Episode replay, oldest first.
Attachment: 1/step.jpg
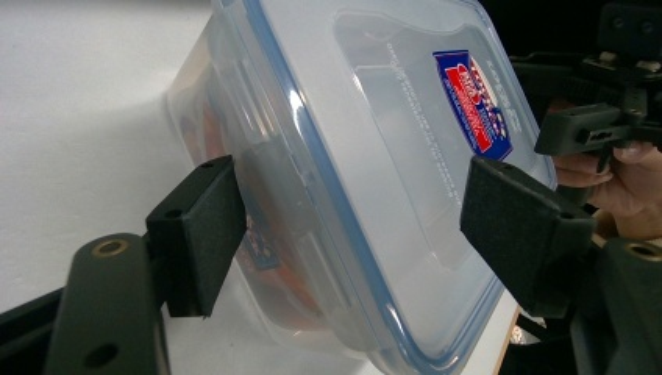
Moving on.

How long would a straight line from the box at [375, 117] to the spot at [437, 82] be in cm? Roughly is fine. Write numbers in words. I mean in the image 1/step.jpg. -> Four centimetres
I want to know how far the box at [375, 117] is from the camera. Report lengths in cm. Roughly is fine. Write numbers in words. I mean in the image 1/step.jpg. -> Ten centimetres
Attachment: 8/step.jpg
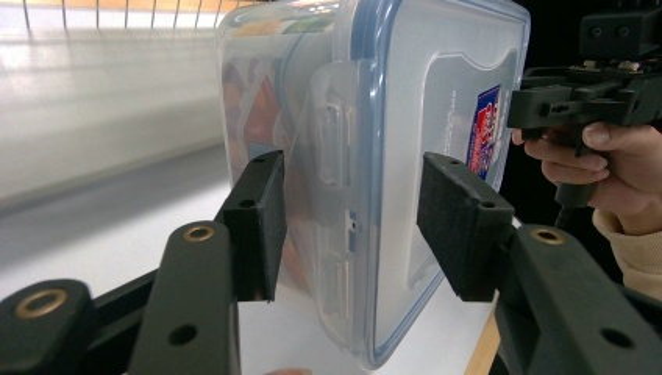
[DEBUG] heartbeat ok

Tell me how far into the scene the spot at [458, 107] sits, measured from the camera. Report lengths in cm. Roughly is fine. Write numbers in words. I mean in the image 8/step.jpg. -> Seventeen centimetres
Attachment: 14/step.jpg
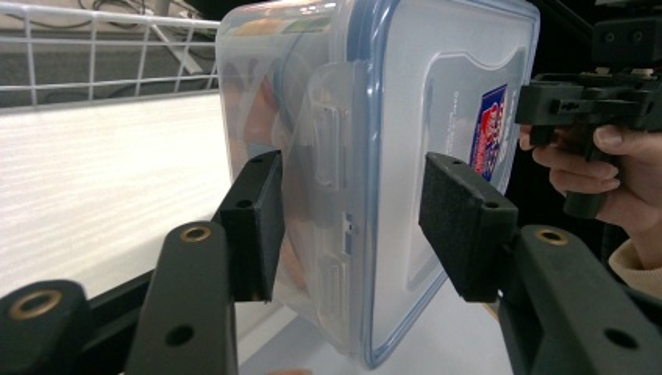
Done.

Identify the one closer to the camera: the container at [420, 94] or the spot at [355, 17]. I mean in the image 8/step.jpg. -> The spot at [355, 17]
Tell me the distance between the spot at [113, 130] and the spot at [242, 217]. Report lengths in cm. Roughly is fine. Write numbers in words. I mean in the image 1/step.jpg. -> Six centimetres
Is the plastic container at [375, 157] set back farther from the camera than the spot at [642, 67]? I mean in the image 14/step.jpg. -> No
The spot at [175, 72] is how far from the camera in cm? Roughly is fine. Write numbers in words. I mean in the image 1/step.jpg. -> Thirteen centimetres
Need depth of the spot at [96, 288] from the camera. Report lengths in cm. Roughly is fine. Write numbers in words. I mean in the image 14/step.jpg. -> Thirty centimetres
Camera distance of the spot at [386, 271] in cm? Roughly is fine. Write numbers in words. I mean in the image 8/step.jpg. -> Twelve centimetres
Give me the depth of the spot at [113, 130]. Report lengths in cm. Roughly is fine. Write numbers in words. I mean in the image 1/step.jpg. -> Eleven centimetres
